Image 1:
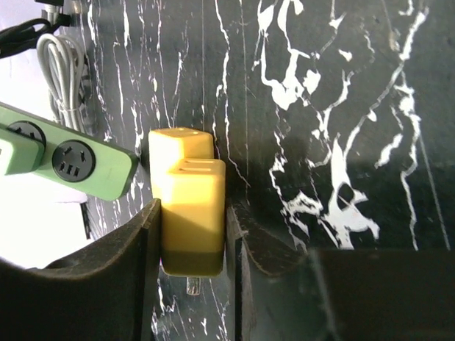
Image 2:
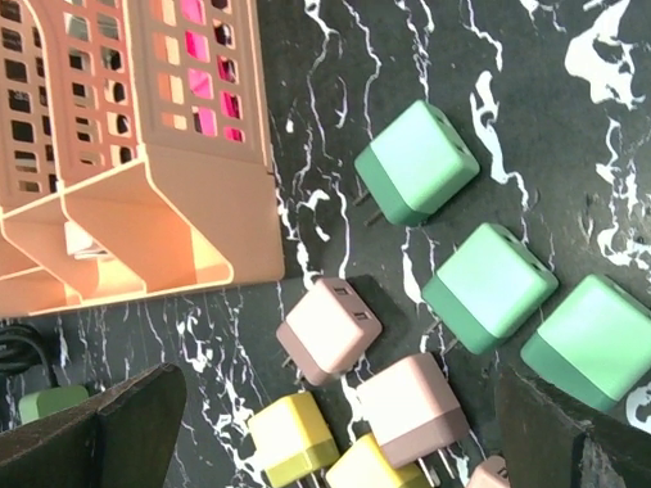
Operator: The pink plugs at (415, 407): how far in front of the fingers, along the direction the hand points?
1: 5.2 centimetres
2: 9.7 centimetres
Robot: 1
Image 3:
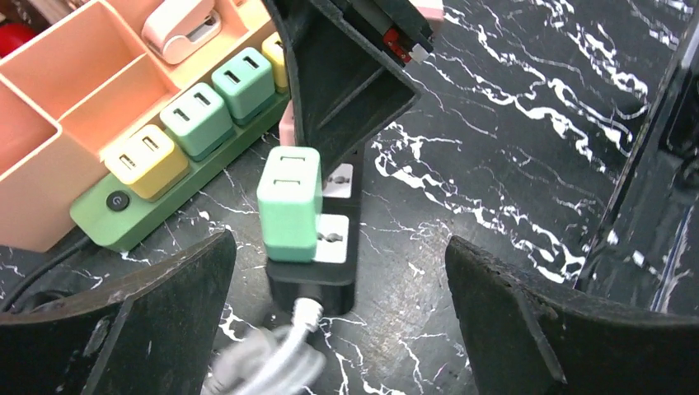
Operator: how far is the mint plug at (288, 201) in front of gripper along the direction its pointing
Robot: 1.8 centimetres
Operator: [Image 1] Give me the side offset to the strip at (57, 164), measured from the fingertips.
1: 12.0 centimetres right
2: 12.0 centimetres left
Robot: 2
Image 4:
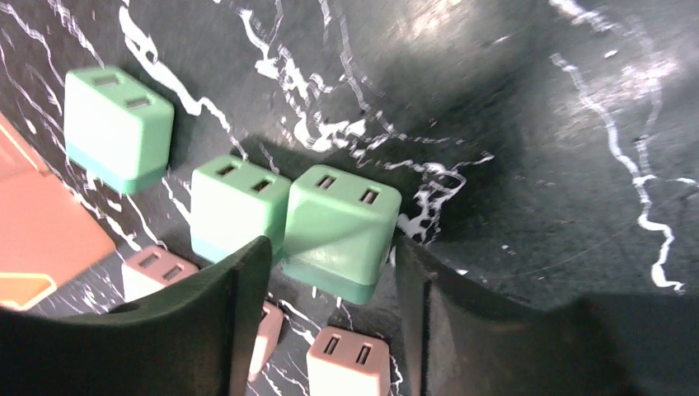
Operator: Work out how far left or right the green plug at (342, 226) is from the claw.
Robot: 0.5 centimetres right
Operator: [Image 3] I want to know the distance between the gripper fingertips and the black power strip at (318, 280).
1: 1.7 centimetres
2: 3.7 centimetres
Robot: 2
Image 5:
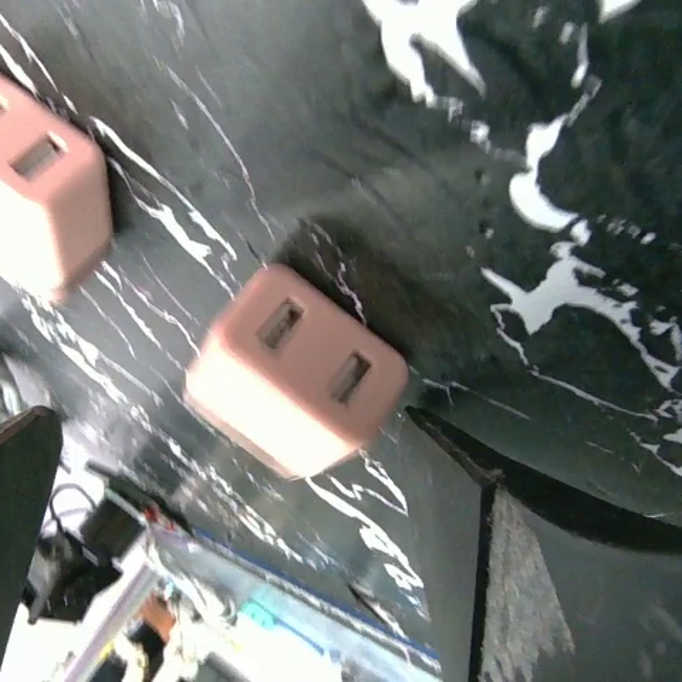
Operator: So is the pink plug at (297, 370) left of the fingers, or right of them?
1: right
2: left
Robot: 1
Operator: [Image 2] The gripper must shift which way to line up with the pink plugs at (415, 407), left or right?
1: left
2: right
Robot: 2
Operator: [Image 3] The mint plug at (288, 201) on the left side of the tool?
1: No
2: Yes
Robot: 2
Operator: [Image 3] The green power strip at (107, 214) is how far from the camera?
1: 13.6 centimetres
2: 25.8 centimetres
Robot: 2
